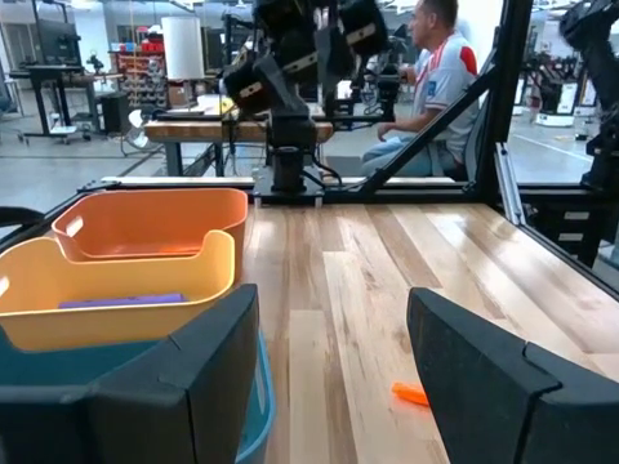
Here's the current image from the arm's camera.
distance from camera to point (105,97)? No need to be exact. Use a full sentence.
Seen from the camera, point (105,97) lies at a depth of 3784 mm.
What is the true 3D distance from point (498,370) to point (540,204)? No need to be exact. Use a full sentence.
The segment joining point (498,370) and point (540,204) has a length of 753 mm.
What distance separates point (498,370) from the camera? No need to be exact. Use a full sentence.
From the look of it, point (498,370) is 66 mm from the camera.
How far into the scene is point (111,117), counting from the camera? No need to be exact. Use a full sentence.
The z-distance from the camera to point (111,117) is 3863 mm.
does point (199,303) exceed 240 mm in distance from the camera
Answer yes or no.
Yes
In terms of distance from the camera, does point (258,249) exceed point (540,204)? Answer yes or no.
No
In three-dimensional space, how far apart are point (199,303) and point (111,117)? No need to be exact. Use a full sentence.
The distance from point (199,303) to point (111,117) is 4129 mm.
